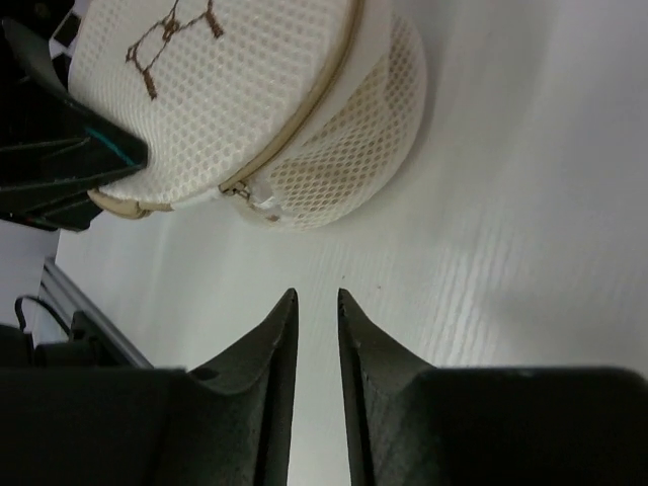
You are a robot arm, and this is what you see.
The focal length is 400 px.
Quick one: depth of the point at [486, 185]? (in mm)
200
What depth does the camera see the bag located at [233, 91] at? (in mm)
155
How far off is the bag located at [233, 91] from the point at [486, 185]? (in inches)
5.1
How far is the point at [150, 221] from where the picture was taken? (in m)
0.443
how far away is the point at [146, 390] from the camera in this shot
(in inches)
1.4
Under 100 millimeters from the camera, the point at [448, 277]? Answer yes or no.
No.
